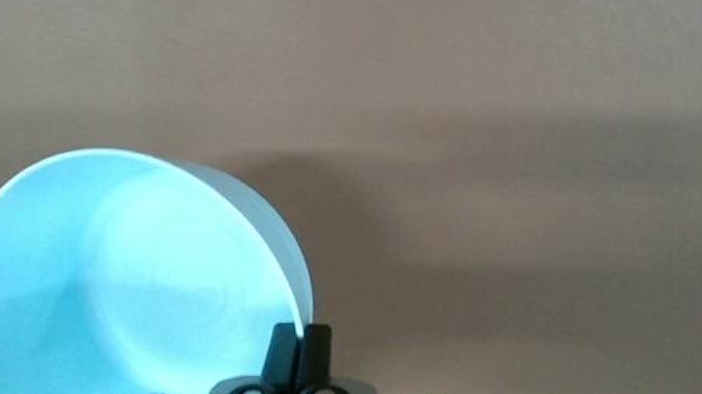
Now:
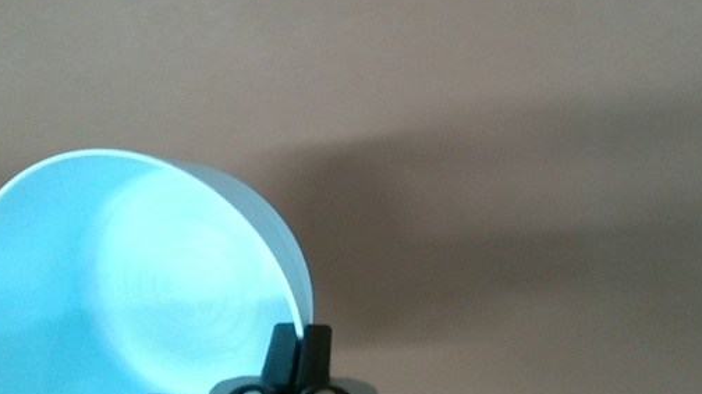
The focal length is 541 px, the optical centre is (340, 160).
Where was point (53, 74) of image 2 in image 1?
out of view
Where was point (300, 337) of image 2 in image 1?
on the gripper
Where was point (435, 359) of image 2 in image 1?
out of view
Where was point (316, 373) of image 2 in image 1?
on the gripper
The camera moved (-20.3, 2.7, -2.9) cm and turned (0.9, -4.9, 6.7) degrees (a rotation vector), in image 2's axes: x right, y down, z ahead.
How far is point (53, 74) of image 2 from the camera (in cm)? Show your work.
Same point in image 1: out of view, so can't triangulate
Depth ~ 30.8 cm
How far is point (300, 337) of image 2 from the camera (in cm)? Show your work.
Same point in image 1: it moves with the camera, so can't triangulate
Depth ~ 14.9 cm
